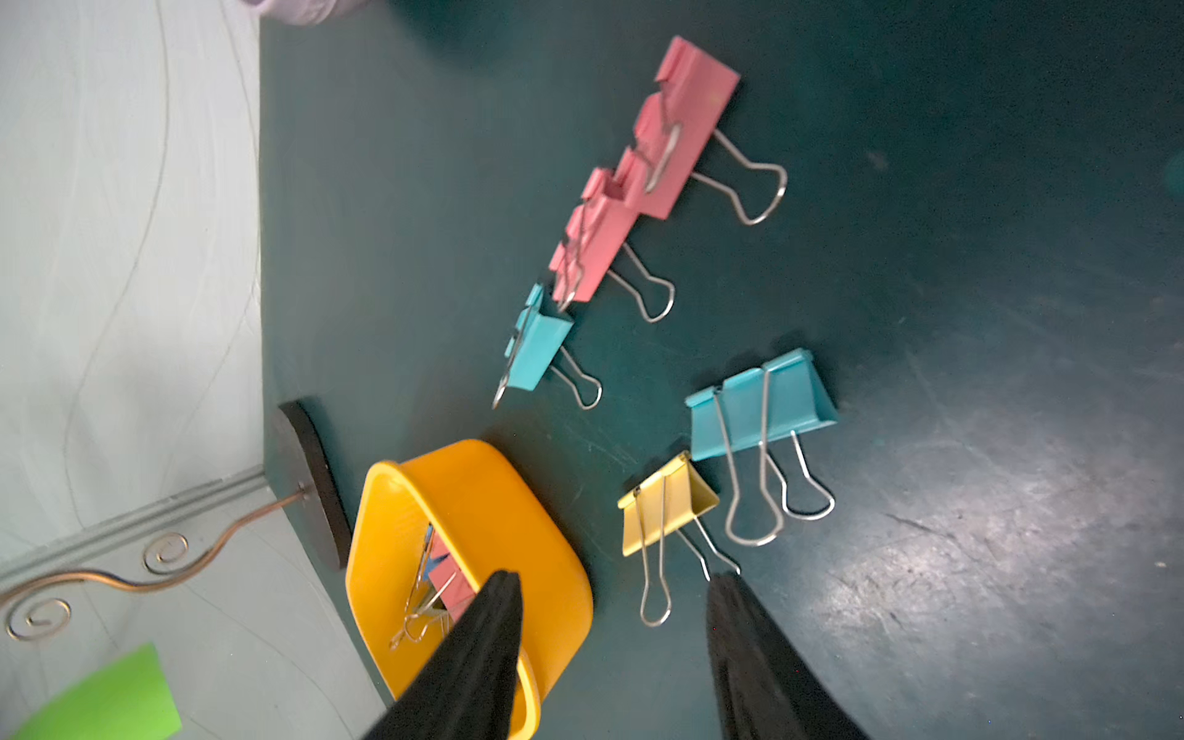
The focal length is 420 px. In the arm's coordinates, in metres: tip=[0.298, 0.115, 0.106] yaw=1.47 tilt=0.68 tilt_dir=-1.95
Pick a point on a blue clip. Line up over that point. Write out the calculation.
Blue clip: pixel (771, 404)
Where the gripper would land: (737, 452)
Offset right in the picture ≈ 0.009 m
Offset up in the picture ≈ 0.019 m
Picture right, in the arm's axes = (cos(yaw), sin(yaw)) = (cos(1.47), sin(1.47)) = (0.101, 0.995)
Picture up, in the arm's axes = (-sin(yaw), cos(yaw)) = (-0.995, 0.101)
Move = offset right × picture right + offset up × picture up = 0.009 × (0.101, 0.995) + 0.019 × (-0.995, 0.101) = (-0.018, 0.011) m
Goal = tip + move = (0.298, 0.115) + (-0.018, 0.011) = (0.280, 0.126) m
Length of the move = √((-0.018)² + 0.011²) = 0.021 m
Lined up to begin with (within 0.02 m)? 0.021 ≥ 0.02, so no
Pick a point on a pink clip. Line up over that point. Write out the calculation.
Pink clip: pixel (672, 132)
Where the gripper would land: (737, 452)
Offset right in the picture ≈ -0.034 m
Offset up in the picture ≈ 0.106 m
Picture right, in the arm's axes = (cos(yaw), sin(yaw)) = (cos(1.47), sin(1.47)) = (0.101, 0.995)
Picture up, in the arm's axes = (-sin(yaw), cos(yaw)) = (-0.995, 0.101)
Move = offset right × picture right + offset up × picture up = -0.034 × (0.101, 0.995) + 0.106 × (-0.995, 0.101) = (-0.109, -0.023) m
Goal = tip + move = (0.298, 0.115) + (-0.109, -0.023) = (0.189, 0.092) m
Length of the move = √((-0.109)² + (-0.023)²) = 0.111 m
Lined up to begin with (within 0.02 m)? 0.111 ≥ 0.02, so no
